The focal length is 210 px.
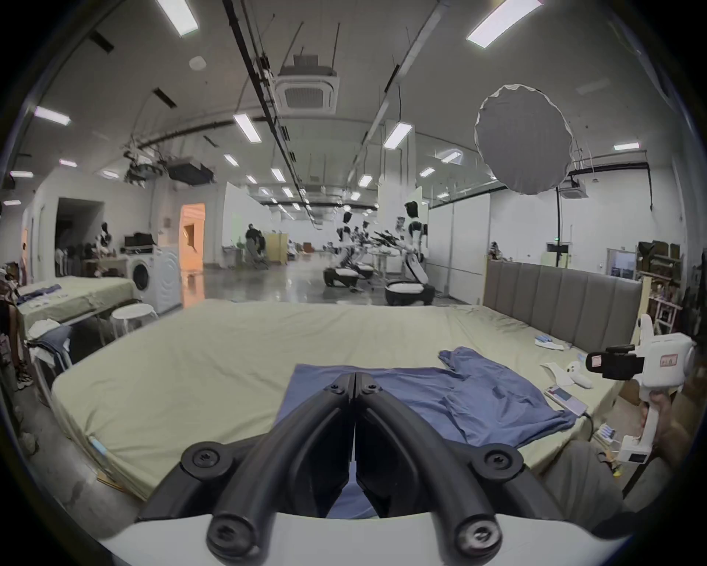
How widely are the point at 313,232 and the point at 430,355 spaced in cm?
816.0

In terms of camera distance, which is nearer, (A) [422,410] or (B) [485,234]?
(A) [422,410]

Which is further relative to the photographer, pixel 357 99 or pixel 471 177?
pixel 471 177

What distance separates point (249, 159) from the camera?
692.0 cm

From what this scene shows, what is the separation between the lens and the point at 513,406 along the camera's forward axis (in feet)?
1.126

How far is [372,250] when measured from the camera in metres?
5.066

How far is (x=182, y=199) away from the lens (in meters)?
5.686

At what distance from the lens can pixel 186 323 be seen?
0.742 m

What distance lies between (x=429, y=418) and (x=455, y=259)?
3.606 m

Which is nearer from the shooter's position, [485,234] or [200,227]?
[485,234]

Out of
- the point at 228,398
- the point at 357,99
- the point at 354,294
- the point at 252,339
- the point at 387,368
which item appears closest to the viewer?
the point at 228,398

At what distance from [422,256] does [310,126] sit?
21.453 ft

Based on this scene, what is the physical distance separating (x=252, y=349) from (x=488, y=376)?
749 mm

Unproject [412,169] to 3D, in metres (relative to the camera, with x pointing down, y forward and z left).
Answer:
(-3.781, 6.099, -1.931)

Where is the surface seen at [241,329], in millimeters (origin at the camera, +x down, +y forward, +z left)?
(190, 770, 465)

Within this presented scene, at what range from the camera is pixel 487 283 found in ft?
4.366

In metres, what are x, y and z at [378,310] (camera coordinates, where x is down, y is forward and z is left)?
(0.154, 1.187, -0.143)

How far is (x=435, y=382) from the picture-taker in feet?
1.623

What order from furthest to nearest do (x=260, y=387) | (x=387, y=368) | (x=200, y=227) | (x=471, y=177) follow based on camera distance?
(x=471, y=177), (x=200, y=227), (x=387, y=368), (x=260, y=387)

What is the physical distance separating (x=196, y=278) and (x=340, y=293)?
13.370ft

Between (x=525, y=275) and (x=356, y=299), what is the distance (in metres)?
2.655

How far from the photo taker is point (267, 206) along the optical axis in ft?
26.156

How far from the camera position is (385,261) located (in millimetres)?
4607
